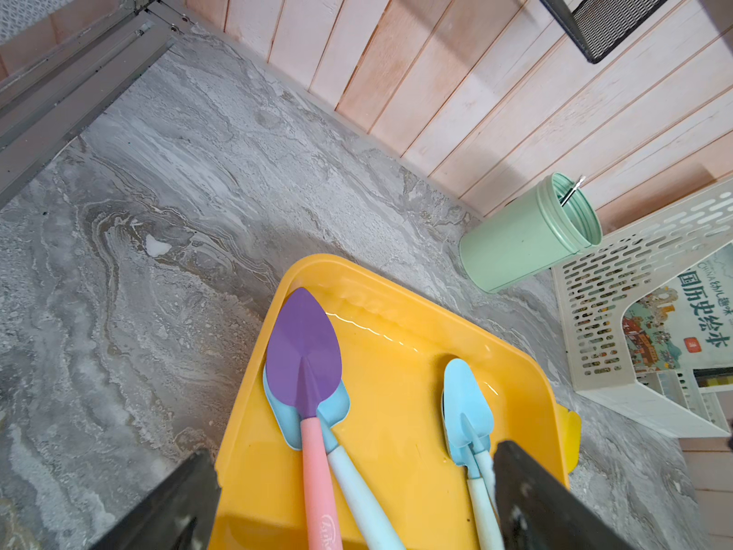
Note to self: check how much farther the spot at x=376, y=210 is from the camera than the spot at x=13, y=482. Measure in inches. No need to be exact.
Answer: 11 inches
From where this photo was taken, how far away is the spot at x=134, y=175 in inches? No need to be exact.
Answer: 11 inches
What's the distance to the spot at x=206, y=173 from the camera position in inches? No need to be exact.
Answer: 13 inches
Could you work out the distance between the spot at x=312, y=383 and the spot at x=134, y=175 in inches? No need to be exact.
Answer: 10 inches
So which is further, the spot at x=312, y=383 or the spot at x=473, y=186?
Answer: The spot at x=473, y=186
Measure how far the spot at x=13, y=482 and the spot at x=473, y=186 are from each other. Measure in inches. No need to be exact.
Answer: 25 inches
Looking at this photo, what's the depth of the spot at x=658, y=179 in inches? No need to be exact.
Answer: 20 inches
